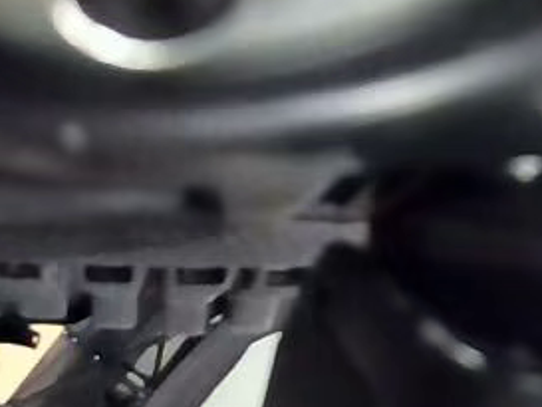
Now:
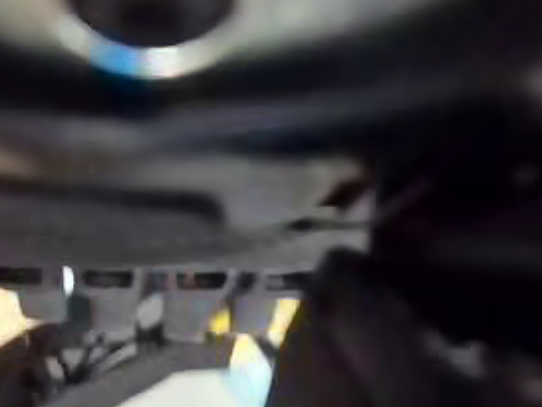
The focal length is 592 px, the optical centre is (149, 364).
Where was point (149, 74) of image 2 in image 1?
moved
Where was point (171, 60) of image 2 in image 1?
moved
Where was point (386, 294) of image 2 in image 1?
on the gripper
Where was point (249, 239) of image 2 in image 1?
on the gripper
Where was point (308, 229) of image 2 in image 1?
on the gripper
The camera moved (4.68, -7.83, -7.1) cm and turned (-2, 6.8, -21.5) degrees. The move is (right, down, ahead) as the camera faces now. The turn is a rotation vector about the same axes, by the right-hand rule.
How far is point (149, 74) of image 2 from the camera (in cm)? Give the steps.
Same point in image 1: it moved, so can't triangulate
Depth by eye ~ 4.6 cm
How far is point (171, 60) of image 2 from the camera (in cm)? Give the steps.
Same point in image 1: it moved, so can't triangulate
Depth by eye ~ 4.6 cm
